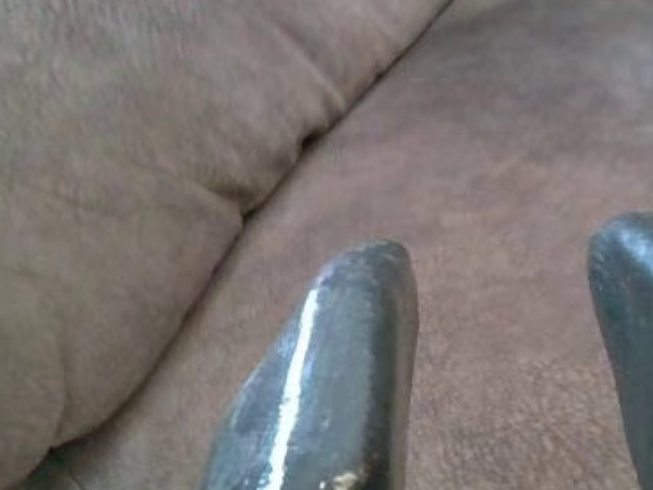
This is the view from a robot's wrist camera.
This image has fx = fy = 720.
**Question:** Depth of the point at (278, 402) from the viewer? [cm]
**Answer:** Around 6.3 cm

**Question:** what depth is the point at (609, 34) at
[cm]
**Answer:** Around 39.9 cm

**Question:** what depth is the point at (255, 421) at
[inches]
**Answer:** Around 2.5 in

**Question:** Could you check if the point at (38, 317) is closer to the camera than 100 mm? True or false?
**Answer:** False

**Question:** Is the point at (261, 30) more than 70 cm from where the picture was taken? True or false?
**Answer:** False

